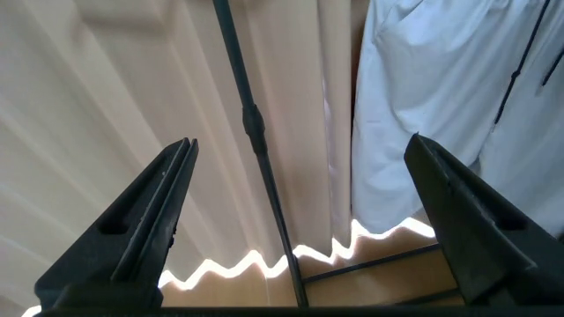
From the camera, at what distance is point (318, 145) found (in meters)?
0.763

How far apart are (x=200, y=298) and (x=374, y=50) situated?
3.581 feet

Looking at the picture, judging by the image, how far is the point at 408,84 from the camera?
0.557 meters

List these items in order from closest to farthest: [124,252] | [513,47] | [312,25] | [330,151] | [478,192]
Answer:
[124,252] < [478,192] < [513,47] < [312,25] < [330,151]

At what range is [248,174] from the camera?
2.682 feet

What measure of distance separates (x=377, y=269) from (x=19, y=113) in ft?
3.811

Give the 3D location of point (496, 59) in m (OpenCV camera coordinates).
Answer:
(0.348, -0.159, 0.454)

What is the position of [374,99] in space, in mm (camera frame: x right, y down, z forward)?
(212, -133, 635)

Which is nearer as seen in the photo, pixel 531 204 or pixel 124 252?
pixel 124 252

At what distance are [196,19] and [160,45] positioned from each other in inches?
4.51

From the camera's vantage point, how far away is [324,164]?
2.652 feet

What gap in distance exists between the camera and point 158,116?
650 millimetres

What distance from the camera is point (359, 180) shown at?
32.40 inches

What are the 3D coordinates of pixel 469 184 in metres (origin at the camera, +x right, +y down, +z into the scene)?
(0.079, 0.010, 0.118)

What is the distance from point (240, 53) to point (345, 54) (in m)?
0.254

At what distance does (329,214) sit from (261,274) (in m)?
0.421

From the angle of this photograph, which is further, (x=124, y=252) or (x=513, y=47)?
(x=513, y=47)

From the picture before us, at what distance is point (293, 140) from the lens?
2.574 feet

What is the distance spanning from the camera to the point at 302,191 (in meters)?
0.940

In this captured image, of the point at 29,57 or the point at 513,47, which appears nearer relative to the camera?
the point at 513,47

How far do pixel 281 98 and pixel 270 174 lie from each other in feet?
0.712

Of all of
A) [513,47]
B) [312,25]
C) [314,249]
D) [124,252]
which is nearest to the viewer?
[124,252]

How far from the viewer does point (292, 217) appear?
107.1 cm
